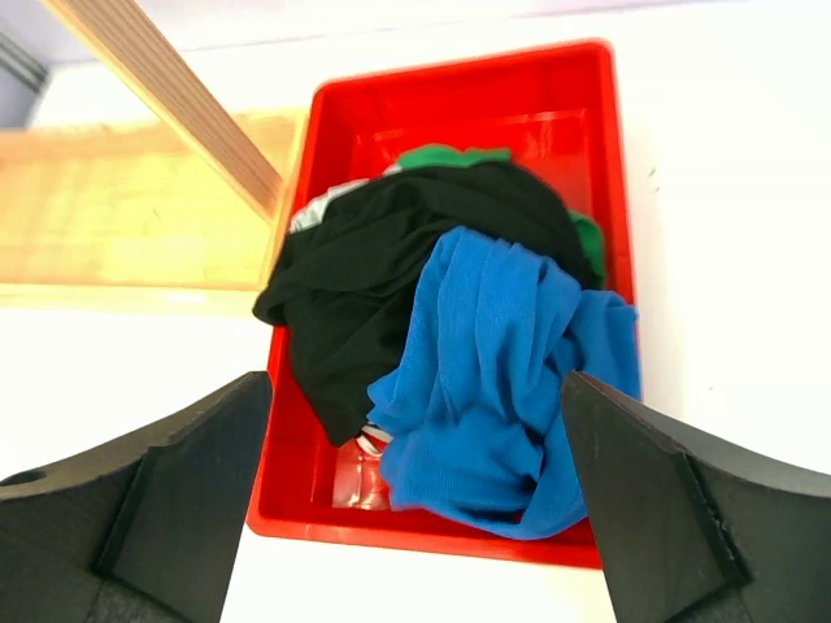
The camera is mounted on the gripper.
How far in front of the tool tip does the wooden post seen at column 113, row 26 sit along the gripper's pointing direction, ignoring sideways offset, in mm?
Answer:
277 millimetres
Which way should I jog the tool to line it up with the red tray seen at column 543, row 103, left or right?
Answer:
right
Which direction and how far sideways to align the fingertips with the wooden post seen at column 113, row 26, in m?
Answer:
left: 0.198 metres
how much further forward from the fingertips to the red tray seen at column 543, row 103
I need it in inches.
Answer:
15.9 inches
